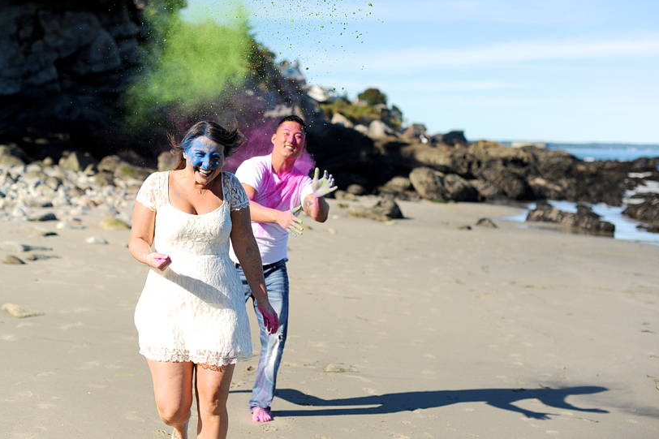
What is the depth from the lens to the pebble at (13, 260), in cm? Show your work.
Edges: (1, 261), (23, 261)
True size across the view ≈ 26.8 cm
Size in the image = 23 − 1 = 22 px
Focal length ≈ 610 px
Distance from the camera = focal length × true size / size in the image = 610 × 26.8 / 22 = 743.1 cm
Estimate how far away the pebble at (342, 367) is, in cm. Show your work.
Edges: (323, 369), (357, 370)
True size across the view ≈ 29.5 cm
Size in the image = √((357 − 323)² + (370 − 369)²) = 34 px
Distance from the camera = focal length × true size / size in the image = 610 × 29.5 / 34 = 529.3 cm
